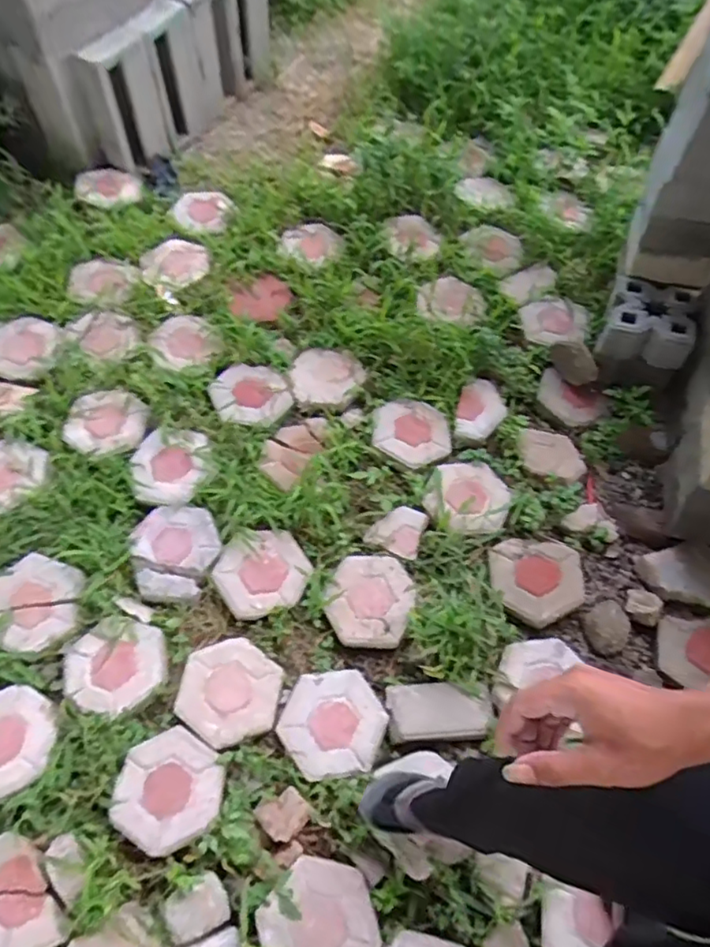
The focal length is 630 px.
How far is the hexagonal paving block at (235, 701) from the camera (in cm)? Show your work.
Endpoints: (228, 639), (228, 747)
Physical size ~ 22.5 cm
Apparent size = 747 - 639 = 108 px
Depth = focal length * physical size / apparent size = 630 * 22.5 / 108 = 131.2 cm
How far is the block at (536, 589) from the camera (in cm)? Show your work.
Endpoints: (490, 582), (584, 582)
Physical size ~ 21.4 cm
Apparent size = 584 - 490 = 94 px
Depth = focal length * physical size / apparent size = 630 * 21.4 / 94 = 143.4 cm
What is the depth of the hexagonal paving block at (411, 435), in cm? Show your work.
Endpoints: (372, 435), (450, 435)
Physical size ~ 19.7 cm
Apparent size = 450 - 372 = 78 px
Depth = focal length * physical size / apparent size = 630 * 19.7 / 78 = 159.1 cm
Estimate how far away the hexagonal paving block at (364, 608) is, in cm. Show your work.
Endpoints: (369, 555), (369, 649)
Physical size ~ 20.9 cm
Apparent size = 649 - 555 = 94 px
Depth = focal length * physical size / apparent size = 630 * 20.9 / 94 = 140.1 cm
